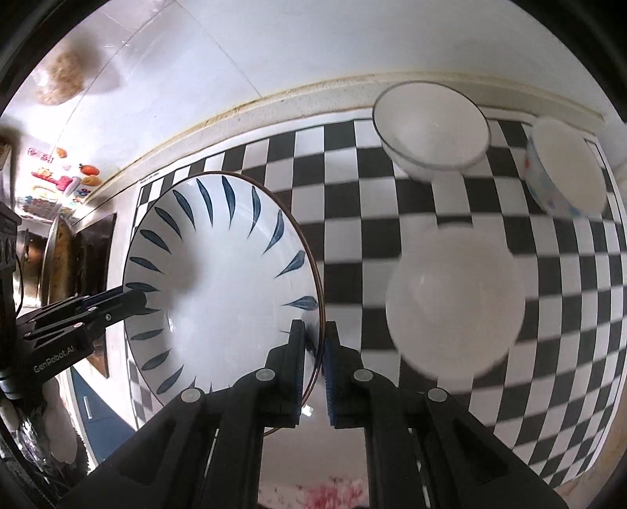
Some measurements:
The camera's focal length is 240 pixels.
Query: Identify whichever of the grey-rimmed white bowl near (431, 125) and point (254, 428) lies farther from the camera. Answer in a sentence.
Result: Of the grey-rimmed white bowl near (431, 125) and point (254, 428), the more remote from the camera is the grey-rimmed white bowl near (431, 125).
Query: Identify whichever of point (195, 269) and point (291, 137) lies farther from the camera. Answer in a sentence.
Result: Of point (195, 269) and point (291, 137), the more remote from the camera is point (291, 137).
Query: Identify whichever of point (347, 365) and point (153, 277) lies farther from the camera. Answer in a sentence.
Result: Of point (347, 365) and point (153, 277), the more remote from the camera is point (153, 277).
